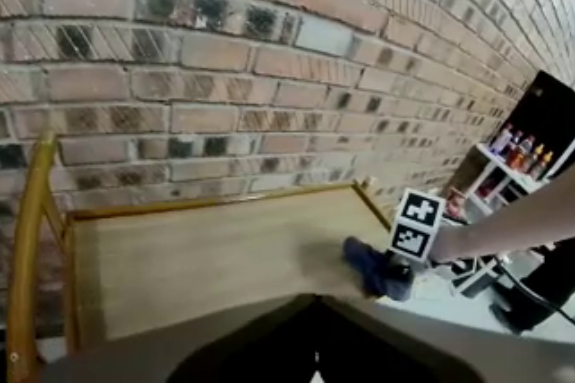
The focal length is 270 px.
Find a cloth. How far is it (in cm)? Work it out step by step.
Pixel: (371, 263)
Opposite edges: (344, 260), (411, 286)
Span in pixels = √((411 - 344)² + (286 - 260)²) = 72 px
Actual span ≈ 13.8 cm
Distance from the camera = focal length × actual span / span in pixels = 270 × 13.8 / 72 = 51.8 cm
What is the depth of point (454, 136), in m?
1.050
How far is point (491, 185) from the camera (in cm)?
127.9
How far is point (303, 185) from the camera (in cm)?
74.6
